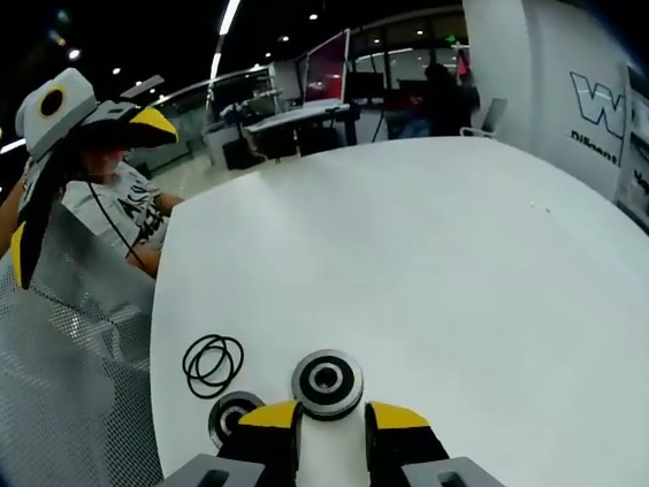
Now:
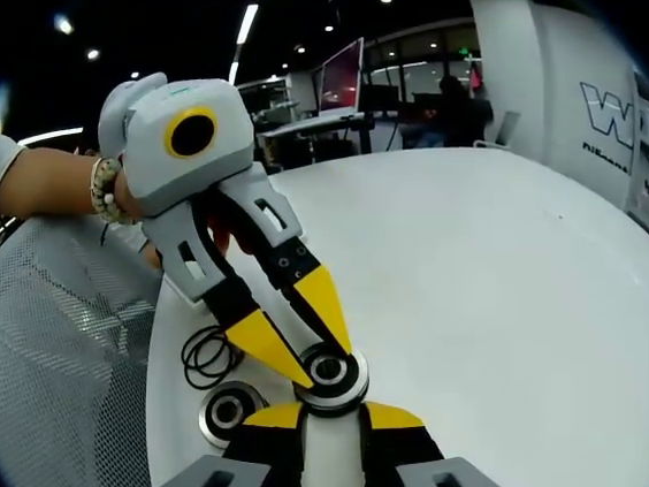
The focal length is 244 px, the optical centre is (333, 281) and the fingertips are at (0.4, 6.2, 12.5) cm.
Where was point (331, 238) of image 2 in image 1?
[321, 238]
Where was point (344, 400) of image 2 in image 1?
[341, 406]
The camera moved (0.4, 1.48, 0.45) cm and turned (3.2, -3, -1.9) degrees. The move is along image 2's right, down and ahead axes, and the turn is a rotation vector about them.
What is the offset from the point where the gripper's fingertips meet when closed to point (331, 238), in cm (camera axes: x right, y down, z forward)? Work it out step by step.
Match in image 1: (321, 238)
Lens distortion: small
Corrected for the turn = (321, 238) rotated by (-3.2, 3, 1.9) degrees = (335, 252)
Parallax in y = 252 - 238 = 14 px
Pixels from centre = 252 - 281 = -29 px
Depth = (focal length * move down - pixels from centre * move ahead) / parallax = (244 * 1.48 - (-29) * 0.45) / 14 = (361.12 - (-13.05)) / 14 = 374.17 / 14 = 26.7 cm
Right of the camera = (x - centre x) * depth / focal length = (331 - 333) * 26.7 / 244 = -0.2 cm
Down from the camera = (y - centre y) * depth / focal length = (238 - 281) * 26.7 / 244 = -4.7 cm
From the fingertips = (right, down, depth) - fingertips = (-0.2, -4.7, 26.7) - (0.4, 6.2, 12.5) = (-0.6, -10.9, 14.2) cm
Between the fingers? no
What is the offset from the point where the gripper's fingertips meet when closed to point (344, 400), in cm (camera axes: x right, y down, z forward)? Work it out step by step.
Match in image 1: (341, 406)
Lens distortion: too large to triangulate
Estimated depth ≈ 11.2 cm
Right of the camera ≈ 0.6 cm
Down from the camera ≈ 5.9 cm
From the fingertips = (right, down, depth) - fingertips = (0.6, 5.9, 11.2) - (0.4, 6.2, 12.5) = (0.2, -0.3, -1.3) cm
Between the fingers? yes
